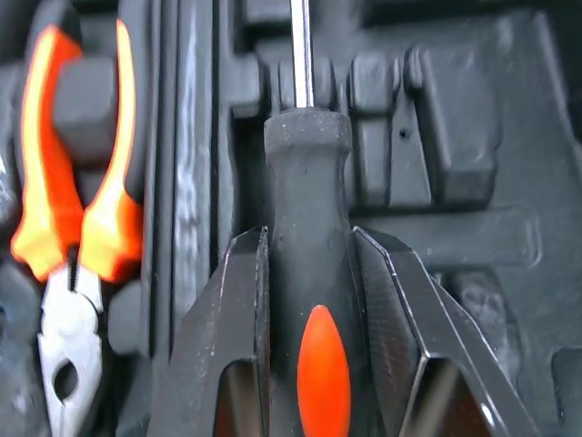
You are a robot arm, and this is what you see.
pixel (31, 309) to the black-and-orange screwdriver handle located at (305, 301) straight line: 9.5 cm
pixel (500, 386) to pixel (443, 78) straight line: 9.3 cm
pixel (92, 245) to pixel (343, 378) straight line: 8.8 cm
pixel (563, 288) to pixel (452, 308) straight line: 7.9 cm
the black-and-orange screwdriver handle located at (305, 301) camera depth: 7.8 cm
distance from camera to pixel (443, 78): 11.3 cm
